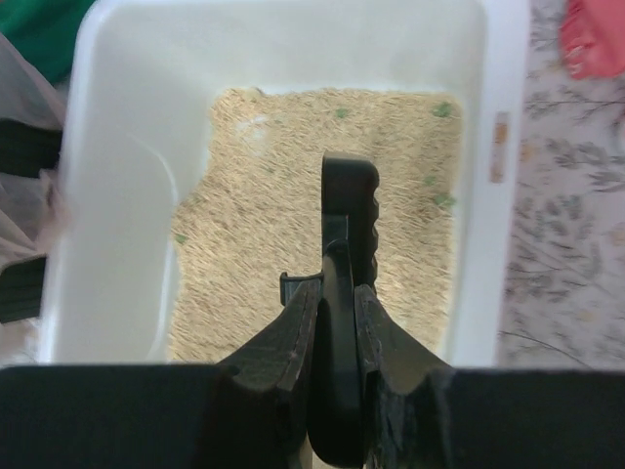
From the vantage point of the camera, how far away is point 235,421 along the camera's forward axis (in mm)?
44

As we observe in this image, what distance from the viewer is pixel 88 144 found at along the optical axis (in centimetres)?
33.4

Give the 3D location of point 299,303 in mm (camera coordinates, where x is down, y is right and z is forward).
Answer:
(20, -4, 122)

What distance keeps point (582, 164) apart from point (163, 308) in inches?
15.76

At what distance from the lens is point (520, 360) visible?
0.333 m

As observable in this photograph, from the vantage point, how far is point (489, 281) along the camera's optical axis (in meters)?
0.215

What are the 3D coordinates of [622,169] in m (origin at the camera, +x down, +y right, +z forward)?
(-0.051, 0.242, 0.313)

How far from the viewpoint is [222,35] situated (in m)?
0.338

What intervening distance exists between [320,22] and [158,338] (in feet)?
1.062

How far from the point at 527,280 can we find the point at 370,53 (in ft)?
0.730

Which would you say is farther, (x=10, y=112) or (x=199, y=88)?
(x=199, y=88)

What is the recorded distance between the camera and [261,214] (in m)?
0.414

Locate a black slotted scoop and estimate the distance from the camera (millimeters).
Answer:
[350, 195], 191 millimeters

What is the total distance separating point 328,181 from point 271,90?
260mm

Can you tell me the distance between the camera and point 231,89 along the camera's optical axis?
16.94 inches

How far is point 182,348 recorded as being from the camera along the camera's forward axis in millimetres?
432

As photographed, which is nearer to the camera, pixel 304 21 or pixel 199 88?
pixel 304 21

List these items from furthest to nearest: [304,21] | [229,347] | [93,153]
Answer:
1. [229,347]
2. [93,153]
3. [304,21]
